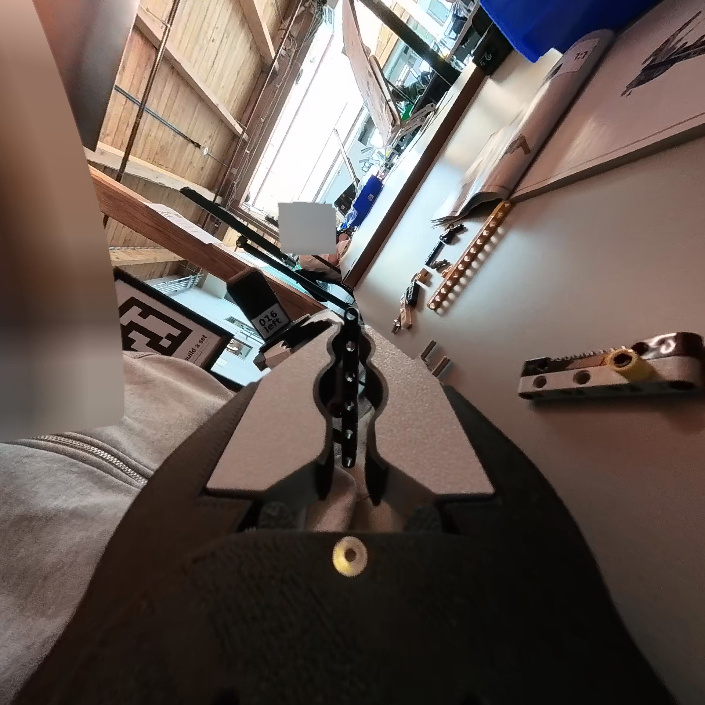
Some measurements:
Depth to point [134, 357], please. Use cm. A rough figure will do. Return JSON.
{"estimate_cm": 35}

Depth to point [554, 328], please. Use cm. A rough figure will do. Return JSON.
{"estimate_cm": 14}

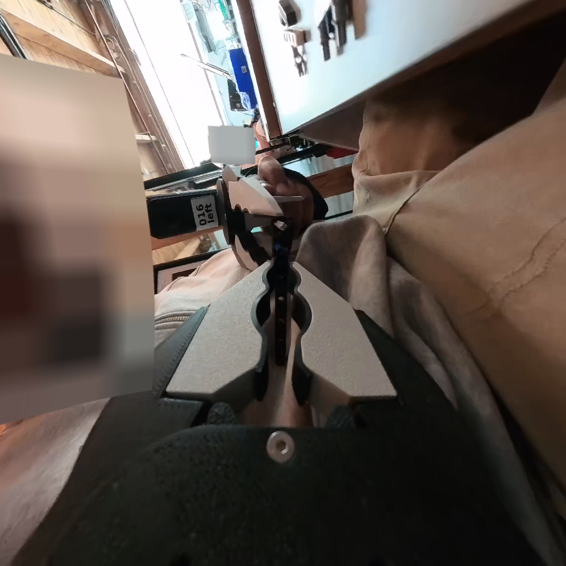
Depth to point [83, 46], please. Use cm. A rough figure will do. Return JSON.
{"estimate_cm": 378}

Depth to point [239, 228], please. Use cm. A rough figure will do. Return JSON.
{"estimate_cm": 26}

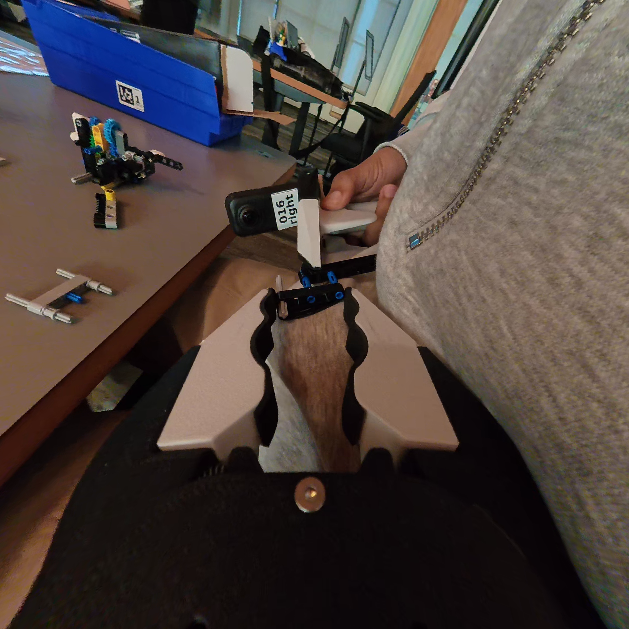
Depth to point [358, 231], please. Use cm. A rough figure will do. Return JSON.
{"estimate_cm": 24}

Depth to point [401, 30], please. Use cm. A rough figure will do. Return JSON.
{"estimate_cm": 496}

